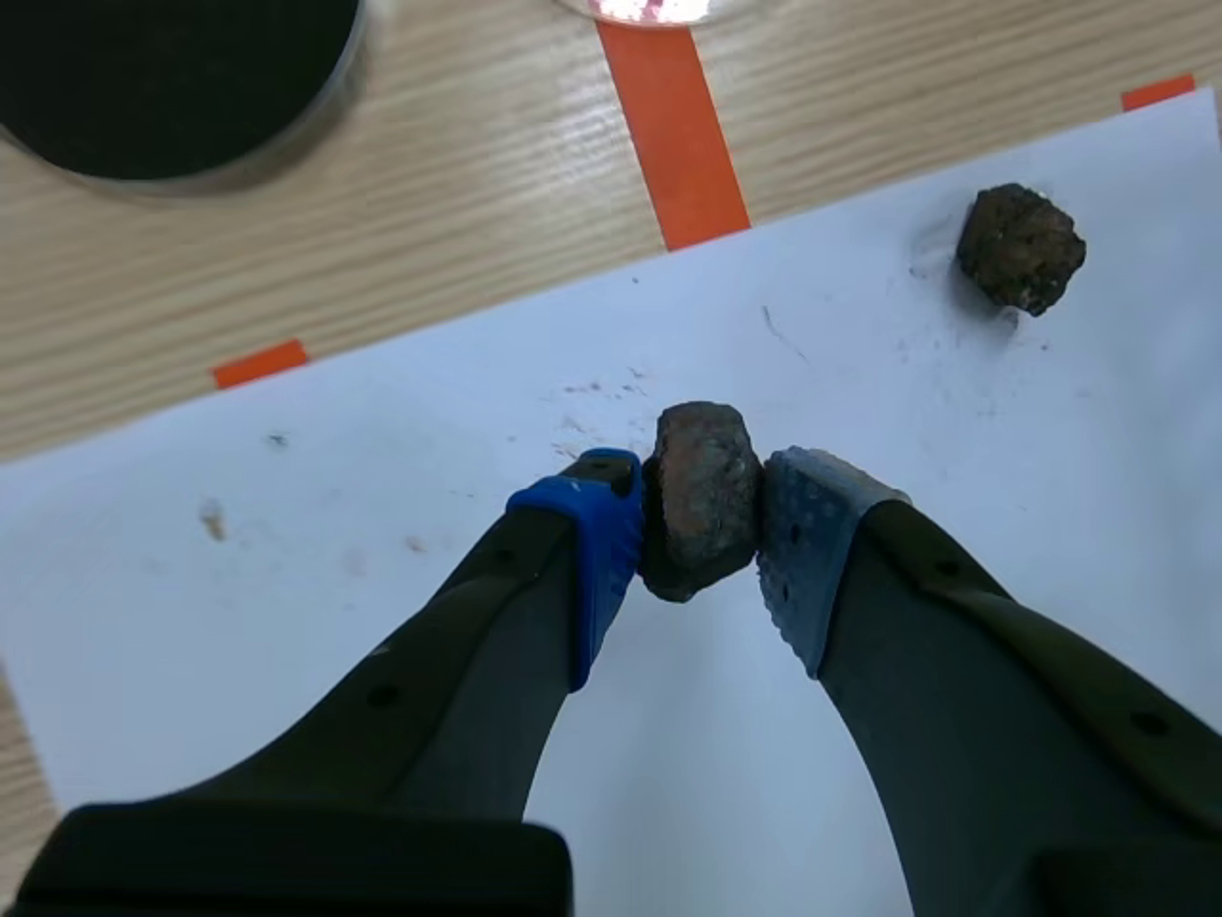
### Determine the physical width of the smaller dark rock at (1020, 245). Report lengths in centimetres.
About 2.6cm across.

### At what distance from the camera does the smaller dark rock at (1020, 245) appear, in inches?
It's 6.2in away.

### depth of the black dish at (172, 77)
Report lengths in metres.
I'd say 0.148m.

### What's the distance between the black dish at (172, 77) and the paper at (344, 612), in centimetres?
Straight line: 11.4cm.

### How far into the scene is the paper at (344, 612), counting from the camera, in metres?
Around 0.161m.

